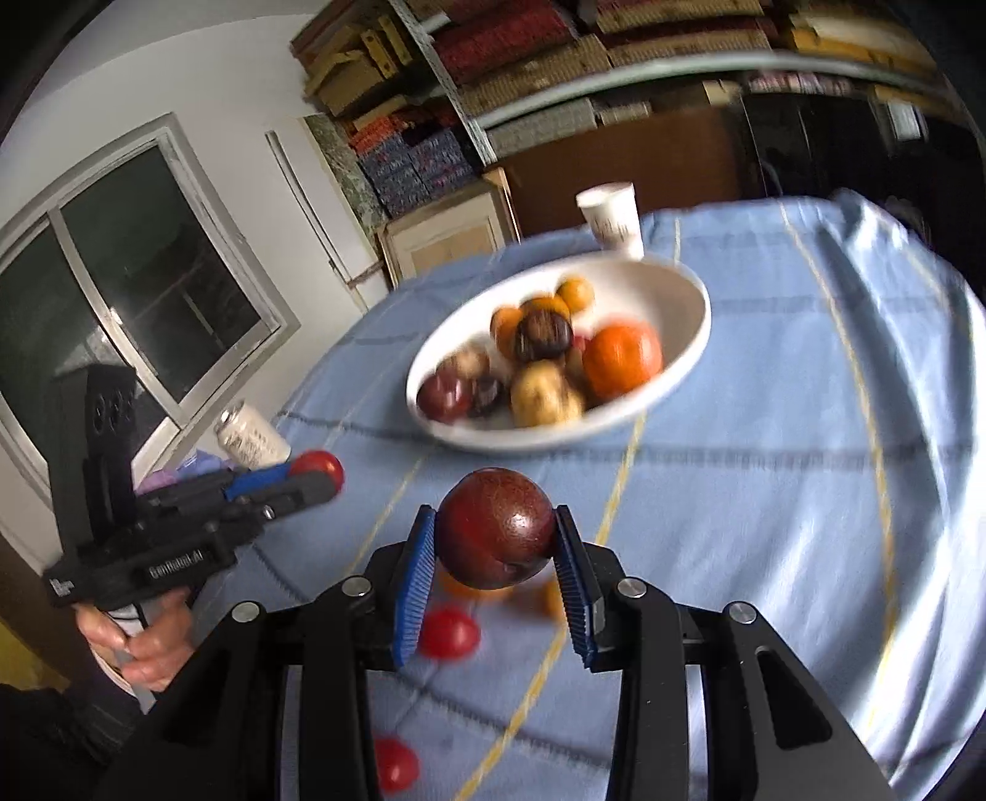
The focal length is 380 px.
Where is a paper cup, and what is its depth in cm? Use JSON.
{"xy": [607, 207], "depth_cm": 37.0}
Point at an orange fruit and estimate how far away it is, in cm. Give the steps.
Location: (621, 357)
Opposite edges: (606, 325), (636, 387)
Span in the image = sqrt((636 - 606)**2 + (387 - 325)**2) = 69 px
Actual span ~ 3.8 cm
Depth = focal length * actual span / span in the image = 380 * 3.8 / 69 = 20.9 cm
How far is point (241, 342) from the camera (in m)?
1.20
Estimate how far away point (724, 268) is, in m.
0.32
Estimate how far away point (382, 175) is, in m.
1.40
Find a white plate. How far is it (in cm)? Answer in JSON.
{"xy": [659, 293], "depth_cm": 29.9}
